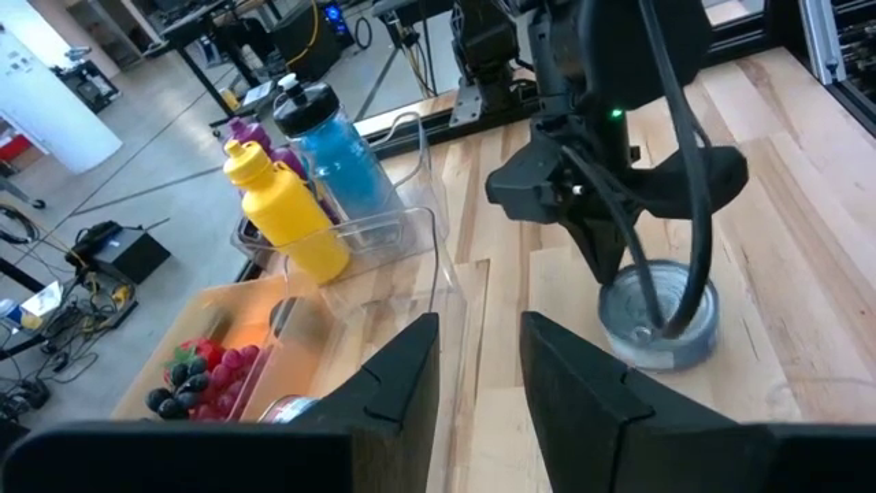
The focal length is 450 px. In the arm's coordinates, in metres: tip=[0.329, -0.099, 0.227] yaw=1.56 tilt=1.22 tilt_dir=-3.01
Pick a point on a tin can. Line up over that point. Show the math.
Tin can: pixel (281, 408)
Going straight down, the gripper lands: below the image
Gap right in the image ≈ -0.207 m
Gap up in the image ≈ 0.101 m
Image right, in the arm's axes = (cos(yaw), sin(yaw)) = (cos(1.56), sin(1.56)) = (0.011, 1.000)
Image up, in the arm's axes = (-sin(yaw), cos(yaw)) = (-1.000, 0.011)
Move = gap right * image right + gap up * image up = -0.207 * (0.011, 1.000) + 0.101 * (-1.000, 0.011) = (-0.103, -0.206) m
New position = tip + move = (0.329, -0.099) + (-0.103, -0.206) = (0.226, -0.305) m
Distance to move = sqrt((-0.103)^2 + (-0.206)^2) = 0.230 m
Lined up to begin with (within 0.02 m)? 0.230 >= 0.02, so no
